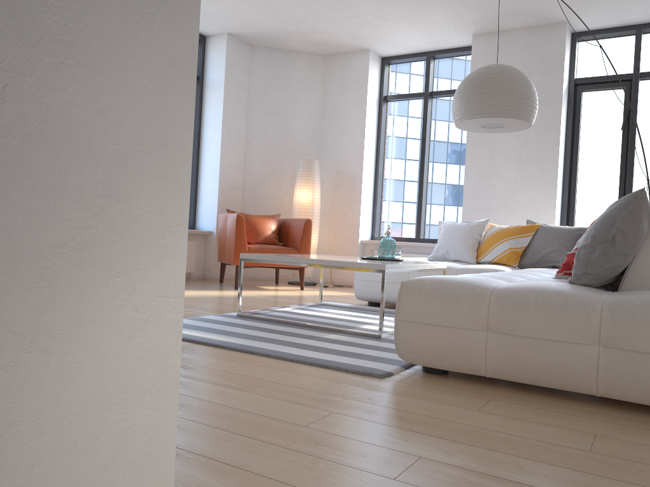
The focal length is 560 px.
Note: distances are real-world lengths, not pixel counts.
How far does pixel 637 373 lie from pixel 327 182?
220 inches

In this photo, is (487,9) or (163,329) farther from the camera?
(487,9)

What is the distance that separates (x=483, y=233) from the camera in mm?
5410

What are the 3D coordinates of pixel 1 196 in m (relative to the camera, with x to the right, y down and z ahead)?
(-0.33, -0.05, 0.58)

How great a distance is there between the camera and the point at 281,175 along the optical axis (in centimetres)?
730

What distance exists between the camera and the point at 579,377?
2.12m

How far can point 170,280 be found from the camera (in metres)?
0.78

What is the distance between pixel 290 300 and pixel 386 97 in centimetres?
350

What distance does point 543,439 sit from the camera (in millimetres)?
1712

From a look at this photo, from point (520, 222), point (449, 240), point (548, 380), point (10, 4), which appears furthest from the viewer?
point (520, 222)

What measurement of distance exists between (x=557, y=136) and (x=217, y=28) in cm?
406

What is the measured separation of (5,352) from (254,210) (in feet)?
21.9

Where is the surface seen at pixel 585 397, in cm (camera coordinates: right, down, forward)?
(104, 61, 225)

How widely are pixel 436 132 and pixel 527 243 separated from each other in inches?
102

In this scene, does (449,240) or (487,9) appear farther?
(487,9)

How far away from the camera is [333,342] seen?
306cm

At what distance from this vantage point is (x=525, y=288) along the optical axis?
2.28 m

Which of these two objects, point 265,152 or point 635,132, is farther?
point 265,152

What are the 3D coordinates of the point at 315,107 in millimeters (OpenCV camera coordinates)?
(-121, -1788, 7391)

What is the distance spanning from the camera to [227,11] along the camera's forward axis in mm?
6144

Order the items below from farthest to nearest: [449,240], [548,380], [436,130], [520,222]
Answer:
[436,130] > [520,222] > [449,240] > [548,380]

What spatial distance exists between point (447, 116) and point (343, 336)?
4529mm

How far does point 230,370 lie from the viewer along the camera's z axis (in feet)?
7.75
